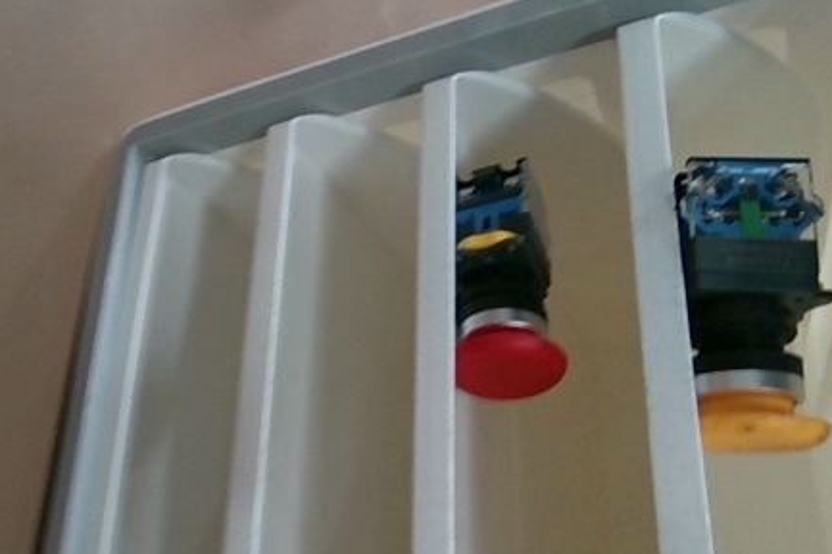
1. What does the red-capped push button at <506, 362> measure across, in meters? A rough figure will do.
Close to 0.03 m.
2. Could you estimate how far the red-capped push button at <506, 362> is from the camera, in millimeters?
I'd estimate 231 mm.
